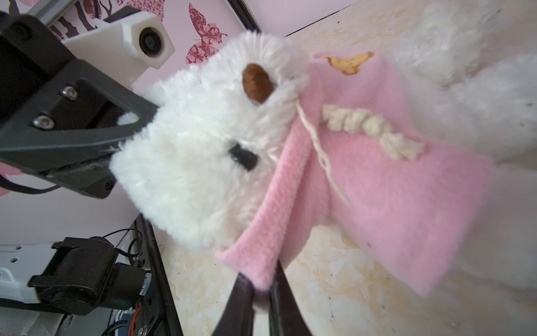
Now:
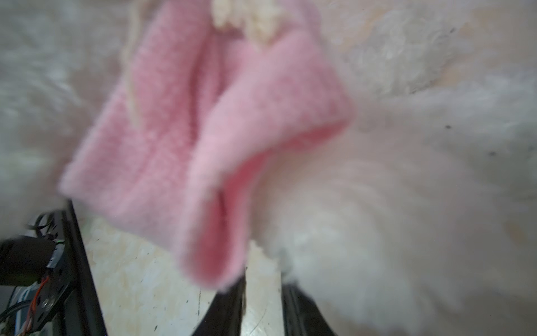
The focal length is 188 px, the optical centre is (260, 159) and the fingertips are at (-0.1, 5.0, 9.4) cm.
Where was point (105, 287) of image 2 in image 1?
[189, 327]
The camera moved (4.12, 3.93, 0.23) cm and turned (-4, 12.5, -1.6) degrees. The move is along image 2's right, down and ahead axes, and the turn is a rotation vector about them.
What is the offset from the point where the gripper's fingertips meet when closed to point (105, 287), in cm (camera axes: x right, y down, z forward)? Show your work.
Match in image 1: (189, 327)
Lens distortion: small
Corrected for the turn = (189, 327) rotated by (4, -12.5, 1.6) degrees = (138, 319)
Shift in x = 138 - 105 = 33 px
Pixels from centre = 138 - 260 = -122 px
Depth = (focal length × move right - pixels from centre × move ahead) / shift = (188 × 4.12 - (-122) × 0.23) / 33 = (774.56 - (-28.06)) / 33 = 802.62 / 33 = 24.3 cm
Right of the camera ≈ -20.0 cm
Down from the camera ≈ 15.5 cm
From the fingertips = (right, down, depth) - fingertips = (-20.0, 15.5, 24.3) - (-0.1, 5.0, 9.4) = (-19.9, 10.5, 14.9) cm
Between the fingers? no
